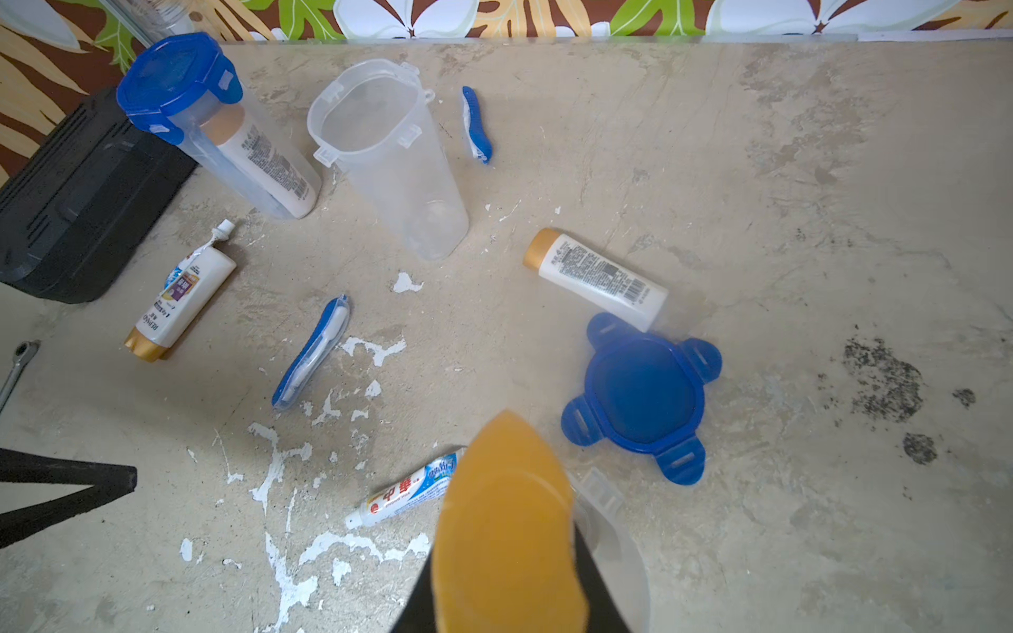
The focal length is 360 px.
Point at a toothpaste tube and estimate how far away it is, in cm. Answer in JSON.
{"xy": [423, 486], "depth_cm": 26.6}
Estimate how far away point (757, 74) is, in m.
0.368
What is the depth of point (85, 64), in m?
0.549
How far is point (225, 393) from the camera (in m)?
0.340
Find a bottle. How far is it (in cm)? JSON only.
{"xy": [191, 286], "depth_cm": 36.2}
